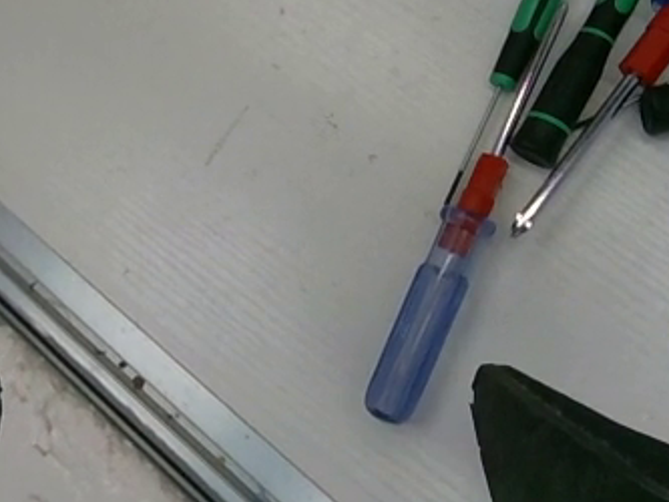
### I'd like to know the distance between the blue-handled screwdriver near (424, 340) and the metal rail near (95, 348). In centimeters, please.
14.4 centimeters

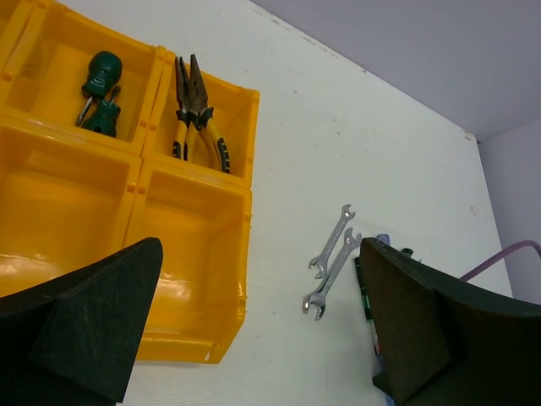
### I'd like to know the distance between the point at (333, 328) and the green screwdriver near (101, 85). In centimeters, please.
42.3 centimeters

